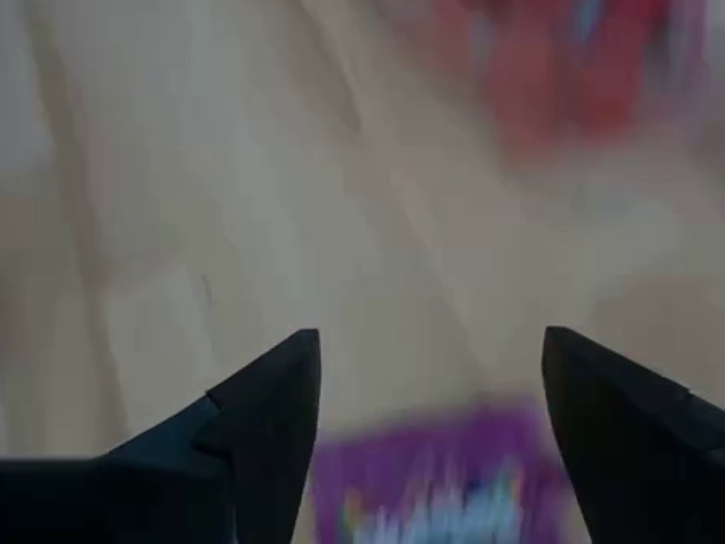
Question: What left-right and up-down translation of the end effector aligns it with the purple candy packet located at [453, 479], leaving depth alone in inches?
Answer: 0.7 in to the right and 3.2 in down

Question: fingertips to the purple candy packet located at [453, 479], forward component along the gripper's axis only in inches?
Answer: 1.9 in

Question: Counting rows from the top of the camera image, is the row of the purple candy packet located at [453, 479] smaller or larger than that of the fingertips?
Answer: larger

